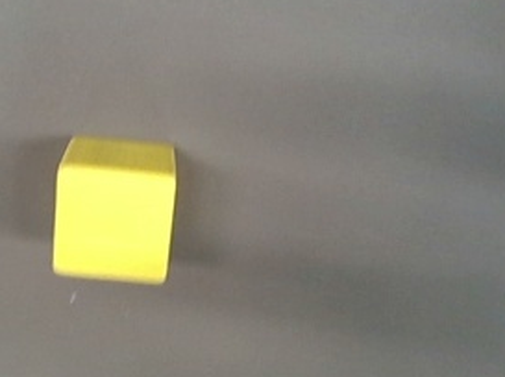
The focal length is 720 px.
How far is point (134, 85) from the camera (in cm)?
33.6
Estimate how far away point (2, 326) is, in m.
0.38
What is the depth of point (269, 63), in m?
0.33
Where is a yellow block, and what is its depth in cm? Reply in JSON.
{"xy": [117, 183], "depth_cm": 30.2}
